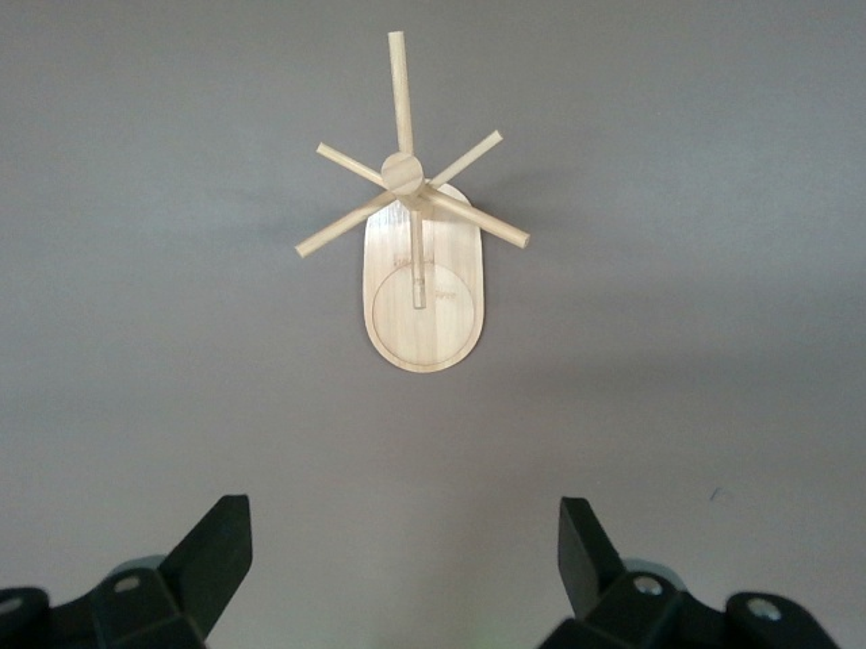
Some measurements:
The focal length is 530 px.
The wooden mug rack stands 11.5 inches high.
